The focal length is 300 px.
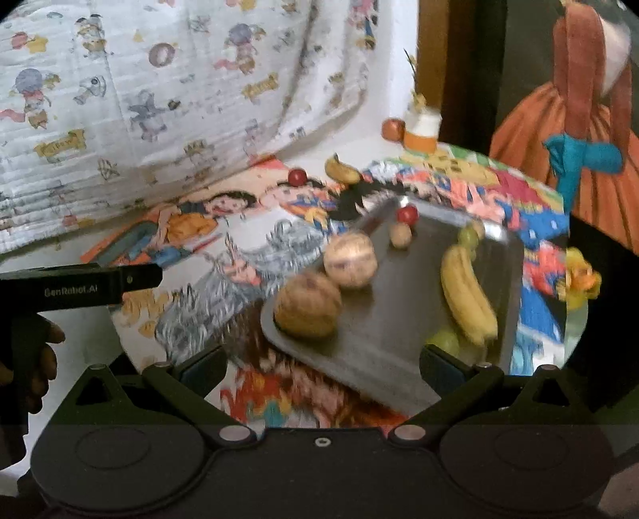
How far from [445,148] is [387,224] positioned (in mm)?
413

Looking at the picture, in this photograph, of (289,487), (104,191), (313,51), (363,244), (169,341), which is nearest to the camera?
(289,487)

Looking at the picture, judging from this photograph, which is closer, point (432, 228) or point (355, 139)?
point (432, 228)

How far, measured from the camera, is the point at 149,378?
0.073 m

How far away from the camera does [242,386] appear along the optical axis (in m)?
0.199

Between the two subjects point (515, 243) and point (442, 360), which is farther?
point (515, 243)

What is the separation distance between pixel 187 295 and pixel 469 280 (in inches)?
10.21

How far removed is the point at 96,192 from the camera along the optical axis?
29.8 cm

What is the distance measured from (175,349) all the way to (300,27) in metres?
0.498

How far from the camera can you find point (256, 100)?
0.401 meters

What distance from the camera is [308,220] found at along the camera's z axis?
14.47 inches

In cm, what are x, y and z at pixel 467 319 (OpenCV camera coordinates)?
(11.9, 3.6, 22.4)

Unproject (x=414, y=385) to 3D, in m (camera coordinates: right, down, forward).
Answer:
(0.067, 0.080, 0.202)

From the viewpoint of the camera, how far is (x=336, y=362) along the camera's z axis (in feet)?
0.675

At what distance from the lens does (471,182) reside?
0.498 m

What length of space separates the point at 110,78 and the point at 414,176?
49.1cm

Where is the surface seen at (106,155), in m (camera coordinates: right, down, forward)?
(-0.276, -0.153, 0.284)

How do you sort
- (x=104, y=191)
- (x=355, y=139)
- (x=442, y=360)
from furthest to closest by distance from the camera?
(x=355, y=139) → (x=104, y=191) → (x=442, y=360)

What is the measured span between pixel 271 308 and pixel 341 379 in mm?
88

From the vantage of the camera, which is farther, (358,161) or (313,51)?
(358,161)

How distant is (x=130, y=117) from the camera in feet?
0.925

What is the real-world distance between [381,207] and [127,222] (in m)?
0.363

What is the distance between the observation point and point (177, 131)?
340 mm
